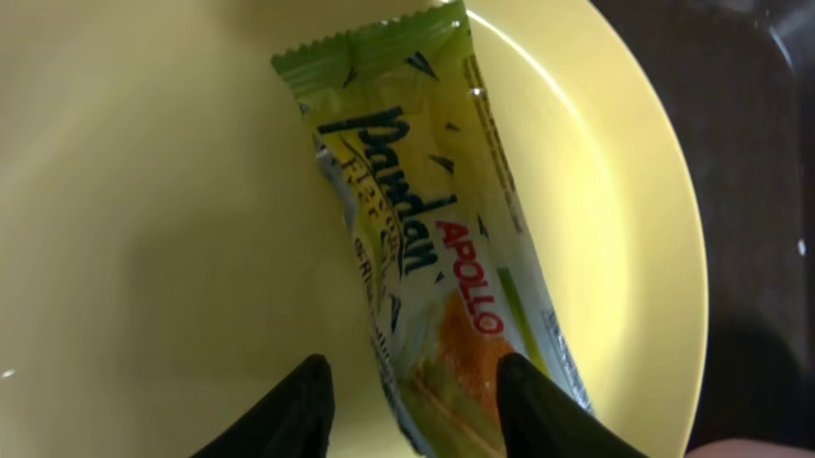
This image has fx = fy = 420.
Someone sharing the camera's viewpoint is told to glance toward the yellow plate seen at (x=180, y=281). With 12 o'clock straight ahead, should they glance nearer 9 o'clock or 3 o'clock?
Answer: 9 o'clock
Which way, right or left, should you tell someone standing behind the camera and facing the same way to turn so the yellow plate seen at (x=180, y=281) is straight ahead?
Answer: left
